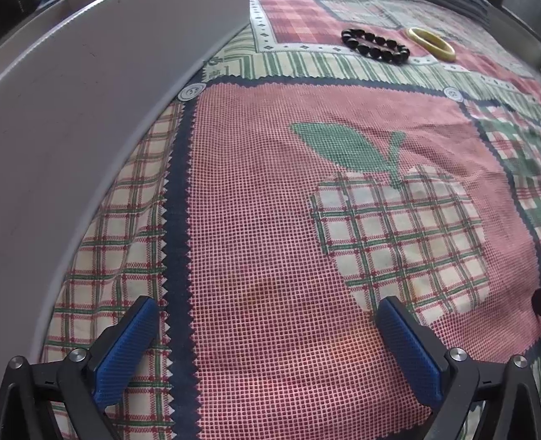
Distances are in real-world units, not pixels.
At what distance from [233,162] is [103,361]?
114 mm

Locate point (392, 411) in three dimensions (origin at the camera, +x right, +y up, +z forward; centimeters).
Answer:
(5.2, -8.0, 7.8)

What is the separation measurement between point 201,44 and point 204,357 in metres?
0.21

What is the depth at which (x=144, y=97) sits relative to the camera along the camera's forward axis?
13.5 cm

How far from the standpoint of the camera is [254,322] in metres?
0.10

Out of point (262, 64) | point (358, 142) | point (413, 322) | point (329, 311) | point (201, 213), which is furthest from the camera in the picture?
point (262, 64)

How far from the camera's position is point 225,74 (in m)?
0.18

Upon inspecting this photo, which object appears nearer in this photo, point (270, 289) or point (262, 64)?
point (270, 289)

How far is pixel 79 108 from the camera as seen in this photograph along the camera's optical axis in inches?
3.51

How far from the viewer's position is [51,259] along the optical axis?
95 mm

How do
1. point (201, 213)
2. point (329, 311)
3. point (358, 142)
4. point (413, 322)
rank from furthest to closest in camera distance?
point (358, 142) → point (201, 213) → point (329, 311) → point (413, 322)

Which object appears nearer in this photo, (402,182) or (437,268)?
(437,268)

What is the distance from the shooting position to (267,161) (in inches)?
5.40

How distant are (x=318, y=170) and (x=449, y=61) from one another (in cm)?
27.2

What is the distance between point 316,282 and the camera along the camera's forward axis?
4.34 inches

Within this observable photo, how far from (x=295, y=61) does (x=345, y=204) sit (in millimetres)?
142

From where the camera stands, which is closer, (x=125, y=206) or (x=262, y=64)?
(x=125, y=206)

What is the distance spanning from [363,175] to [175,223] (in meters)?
0.10

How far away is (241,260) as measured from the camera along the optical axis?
114 millimetres

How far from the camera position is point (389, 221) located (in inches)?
4.84

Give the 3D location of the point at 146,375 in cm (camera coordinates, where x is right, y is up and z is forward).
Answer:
(-5.1, -6.3, 8.3)

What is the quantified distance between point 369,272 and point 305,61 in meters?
0.18

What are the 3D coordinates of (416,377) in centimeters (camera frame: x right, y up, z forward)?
(4.9, -5.2, 6.4)
